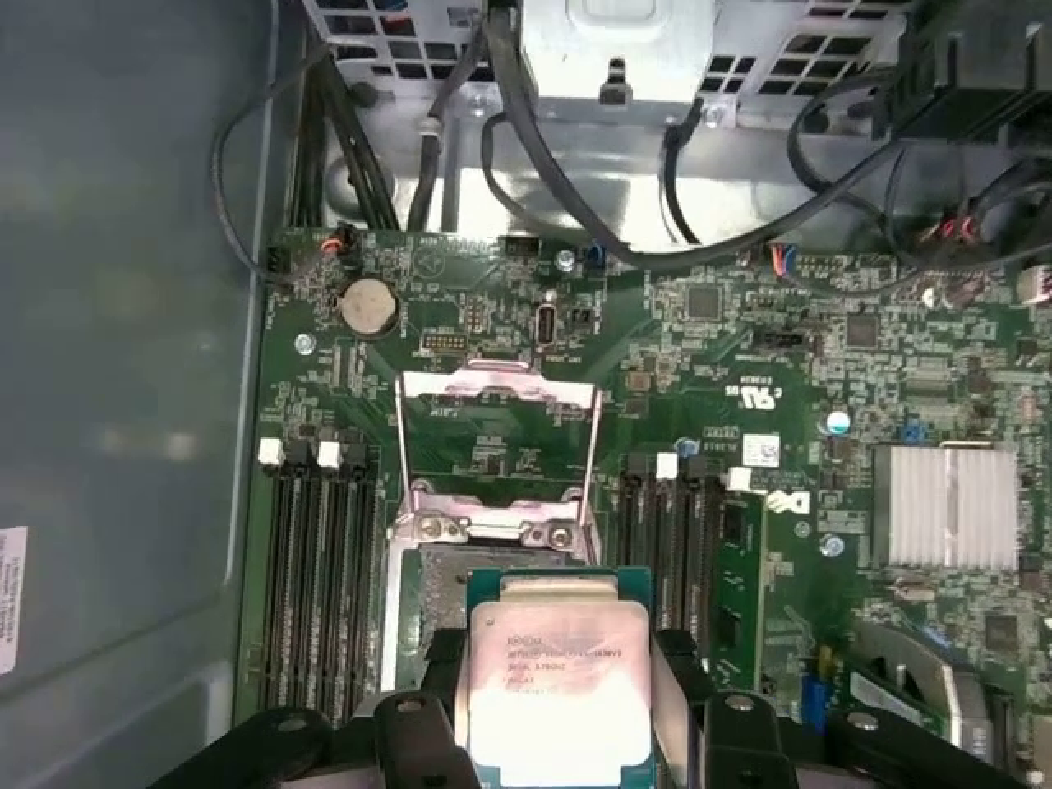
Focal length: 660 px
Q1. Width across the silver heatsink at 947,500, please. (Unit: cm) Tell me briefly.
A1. In reality, the silver heatsink at 947,500 is 4.6 cm wide.

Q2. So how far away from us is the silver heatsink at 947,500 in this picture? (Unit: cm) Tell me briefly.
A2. The silver heatsink at 947,500 lies at roughly 22.2 cm from the camera.

